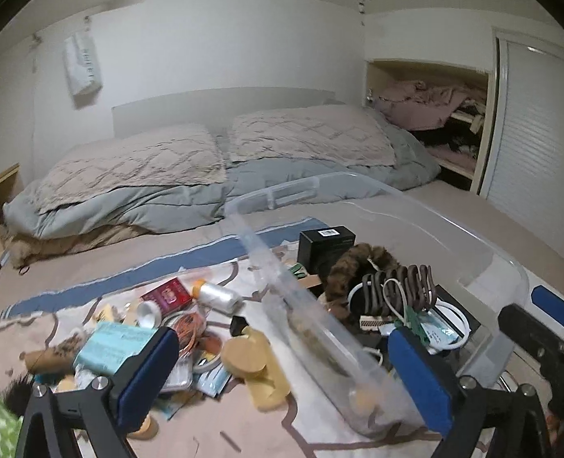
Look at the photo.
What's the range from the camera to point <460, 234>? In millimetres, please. Somewhere near 288 millimetres.
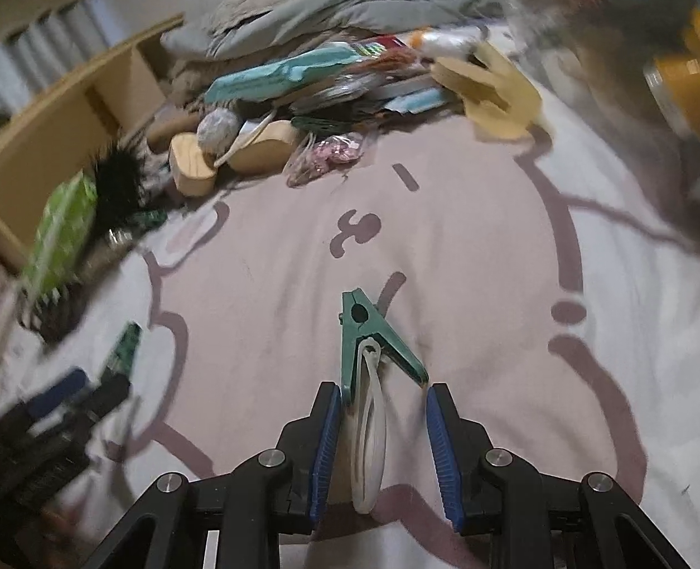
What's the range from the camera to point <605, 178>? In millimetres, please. Somewhere near 154 millimetres.
